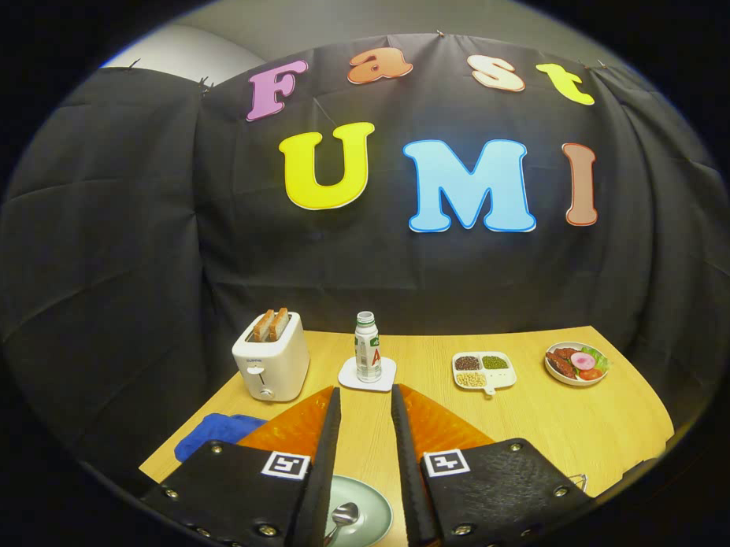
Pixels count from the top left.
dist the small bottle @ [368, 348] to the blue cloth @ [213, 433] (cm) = 36.8
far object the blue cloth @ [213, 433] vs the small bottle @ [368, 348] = small bottle
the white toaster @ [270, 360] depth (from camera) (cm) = 43.1
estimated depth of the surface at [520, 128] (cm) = 48.1
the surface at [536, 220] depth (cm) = 55.3
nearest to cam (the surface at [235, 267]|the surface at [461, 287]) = surface at [461, 287]
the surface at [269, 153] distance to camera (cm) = 65.2
